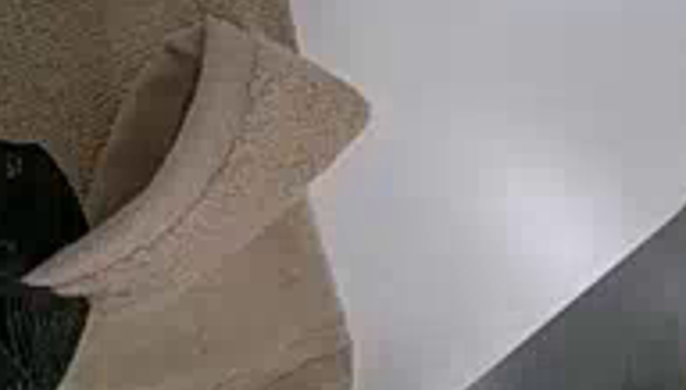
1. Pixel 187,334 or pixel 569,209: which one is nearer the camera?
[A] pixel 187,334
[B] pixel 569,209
A
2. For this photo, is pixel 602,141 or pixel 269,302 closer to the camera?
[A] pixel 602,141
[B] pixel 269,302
B
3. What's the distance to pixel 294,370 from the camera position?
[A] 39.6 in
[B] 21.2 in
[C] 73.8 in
B
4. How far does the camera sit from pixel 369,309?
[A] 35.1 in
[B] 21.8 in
B
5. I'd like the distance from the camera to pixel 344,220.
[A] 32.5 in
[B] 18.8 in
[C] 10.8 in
B
